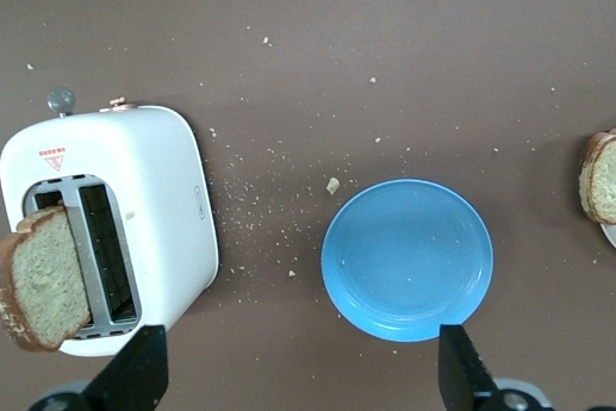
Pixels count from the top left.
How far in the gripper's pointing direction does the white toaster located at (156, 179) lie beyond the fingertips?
10.4 in from the fingertips.
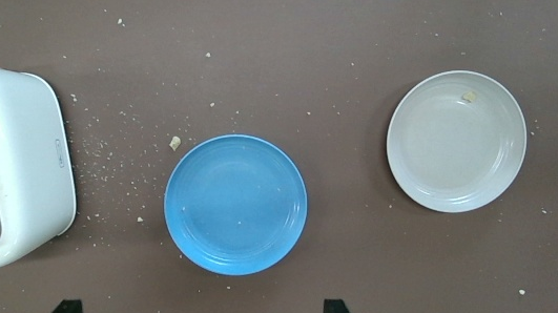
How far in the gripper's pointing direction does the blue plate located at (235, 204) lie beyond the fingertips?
16.3 in from the fingertips.
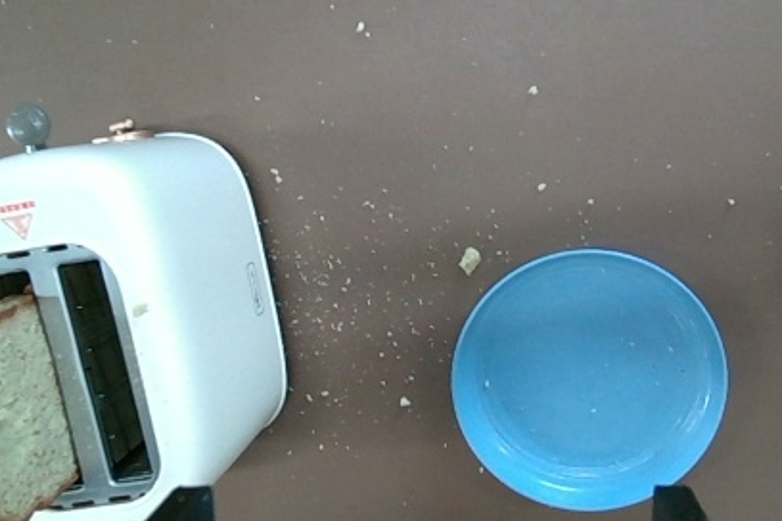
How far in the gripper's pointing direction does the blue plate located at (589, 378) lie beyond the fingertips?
15.0 in from the fingertips.
